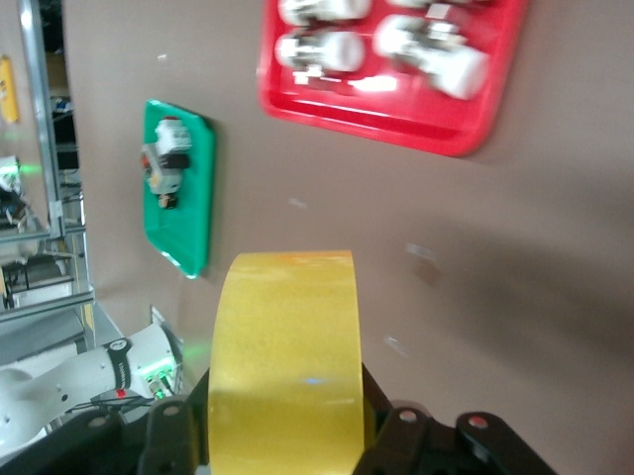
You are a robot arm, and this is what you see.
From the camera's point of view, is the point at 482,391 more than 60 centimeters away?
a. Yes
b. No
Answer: b. No
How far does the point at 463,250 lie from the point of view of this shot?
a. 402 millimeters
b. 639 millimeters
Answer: a. 402 millimeters
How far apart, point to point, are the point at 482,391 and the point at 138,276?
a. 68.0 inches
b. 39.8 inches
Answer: b. 39.8 inches
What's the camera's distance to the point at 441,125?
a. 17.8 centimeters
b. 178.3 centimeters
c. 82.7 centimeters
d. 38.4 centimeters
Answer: d. 38.4 centimeters
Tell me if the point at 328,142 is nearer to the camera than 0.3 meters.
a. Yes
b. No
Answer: b. No
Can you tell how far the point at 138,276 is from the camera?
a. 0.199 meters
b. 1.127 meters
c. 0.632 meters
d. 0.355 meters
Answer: b. 1.127 meters
